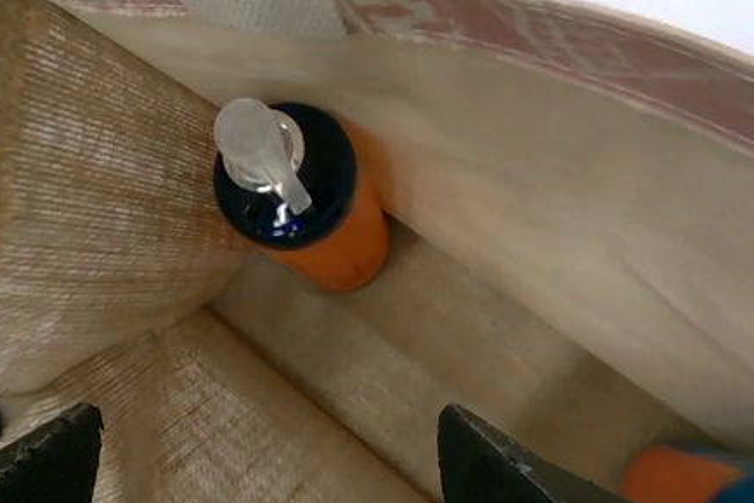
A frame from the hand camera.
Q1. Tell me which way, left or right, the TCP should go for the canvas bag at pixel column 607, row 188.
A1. right

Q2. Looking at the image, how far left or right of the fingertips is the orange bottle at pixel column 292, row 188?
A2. 0.7cm right

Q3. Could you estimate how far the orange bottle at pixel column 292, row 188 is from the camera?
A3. about 23.7cm

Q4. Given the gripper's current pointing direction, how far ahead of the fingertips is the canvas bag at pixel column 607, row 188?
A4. about 6.6cm

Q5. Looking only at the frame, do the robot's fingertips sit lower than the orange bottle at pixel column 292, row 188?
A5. yes

